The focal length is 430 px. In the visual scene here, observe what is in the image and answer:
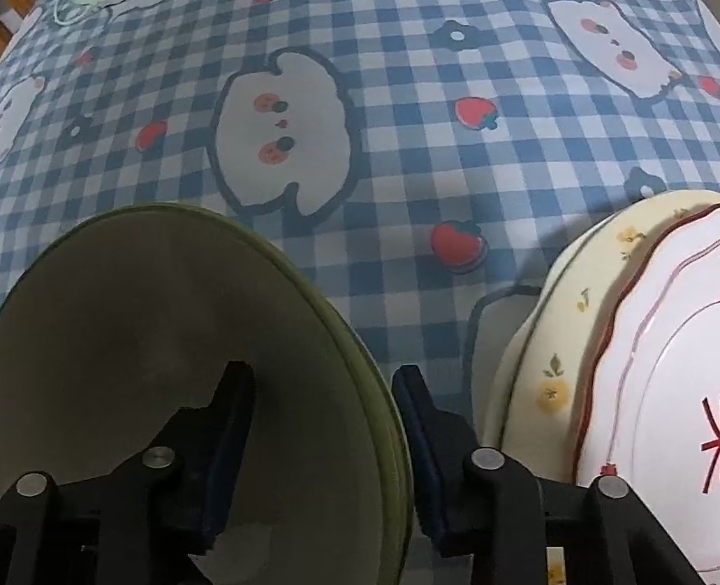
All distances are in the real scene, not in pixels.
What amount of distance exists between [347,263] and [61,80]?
0.292m

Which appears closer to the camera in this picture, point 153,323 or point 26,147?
point 153,323

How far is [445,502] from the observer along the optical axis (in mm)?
71

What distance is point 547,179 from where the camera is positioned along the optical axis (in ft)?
0.622

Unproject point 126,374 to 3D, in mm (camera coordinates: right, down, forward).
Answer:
(-75, 28, 124)

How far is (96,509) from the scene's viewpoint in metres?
0.062

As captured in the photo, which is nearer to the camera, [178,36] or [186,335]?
[186,335]

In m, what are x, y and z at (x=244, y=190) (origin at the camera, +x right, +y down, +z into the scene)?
(-0.057, -0.050, 0.203)

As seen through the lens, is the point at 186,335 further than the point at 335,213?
No

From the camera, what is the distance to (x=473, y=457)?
7.8 cm

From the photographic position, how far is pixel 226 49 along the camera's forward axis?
0.238 m

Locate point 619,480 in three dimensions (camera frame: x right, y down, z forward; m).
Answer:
(0.054, 0.039, 0.070)

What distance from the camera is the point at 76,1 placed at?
0.979 ft

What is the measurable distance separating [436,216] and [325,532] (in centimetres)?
13.9

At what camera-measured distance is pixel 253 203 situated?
0.201 meters

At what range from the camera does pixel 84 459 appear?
11.5 cm

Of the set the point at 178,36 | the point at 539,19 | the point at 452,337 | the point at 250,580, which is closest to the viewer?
the point at 250,580

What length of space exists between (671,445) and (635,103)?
18.7 cm

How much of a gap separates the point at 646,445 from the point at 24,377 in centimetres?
21.5

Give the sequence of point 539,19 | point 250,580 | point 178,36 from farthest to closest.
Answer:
point 178,36 > point 539,19 > point 250,580

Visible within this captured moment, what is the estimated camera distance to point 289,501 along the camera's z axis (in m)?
0.109

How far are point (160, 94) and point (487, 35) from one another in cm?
21.0

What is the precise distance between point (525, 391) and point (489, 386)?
41 mm
